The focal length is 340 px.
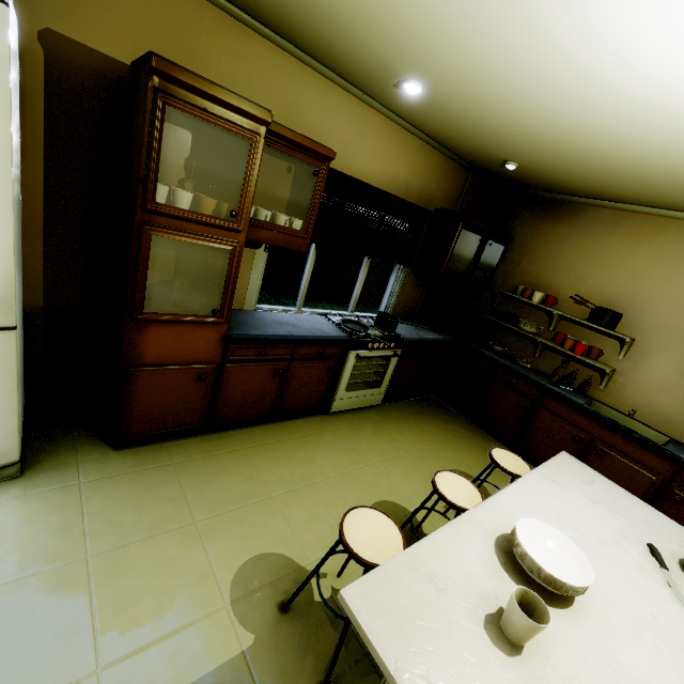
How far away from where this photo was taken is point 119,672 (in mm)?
1320

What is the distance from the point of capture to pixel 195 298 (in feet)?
7.34

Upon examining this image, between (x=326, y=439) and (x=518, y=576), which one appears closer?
(x=518, y=576)

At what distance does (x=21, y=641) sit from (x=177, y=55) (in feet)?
9.91

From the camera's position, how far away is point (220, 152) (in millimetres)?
2312

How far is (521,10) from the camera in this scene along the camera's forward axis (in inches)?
55.6

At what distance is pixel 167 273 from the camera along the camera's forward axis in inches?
96.4

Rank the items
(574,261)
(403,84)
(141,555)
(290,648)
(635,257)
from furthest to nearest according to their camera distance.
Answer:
(574,261) → (635,257) → (403,84) → (141,555) → (290,648)

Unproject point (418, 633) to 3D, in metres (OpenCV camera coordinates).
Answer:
(0.22, 0.85, 1.00)

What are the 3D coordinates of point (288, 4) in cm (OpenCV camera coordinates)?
(-30, -190, 193)

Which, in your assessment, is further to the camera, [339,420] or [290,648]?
[339,420]

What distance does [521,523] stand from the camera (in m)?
1.41

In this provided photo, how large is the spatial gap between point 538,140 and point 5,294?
3.53 m

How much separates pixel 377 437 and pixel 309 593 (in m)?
1.66

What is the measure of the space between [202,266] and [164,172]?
65 centimetres

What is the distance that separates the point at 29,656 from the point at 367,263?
359cm

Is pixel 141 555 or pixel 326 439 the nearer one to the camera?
pixel 141 555

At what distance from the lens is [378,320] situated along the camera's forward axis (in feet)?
11.5

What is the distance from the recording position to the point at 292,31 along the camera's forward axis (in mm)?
2215

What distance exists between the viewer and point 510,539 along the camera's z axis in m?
1.37

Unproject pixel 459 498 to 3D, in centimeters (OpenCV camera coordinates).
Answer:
(64, 85, 186)

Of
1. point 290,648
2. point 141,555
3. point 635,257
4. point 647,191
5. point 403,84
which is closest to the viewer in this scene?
point 290,648

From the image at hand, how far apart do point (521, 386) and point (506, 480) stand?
1.05 m
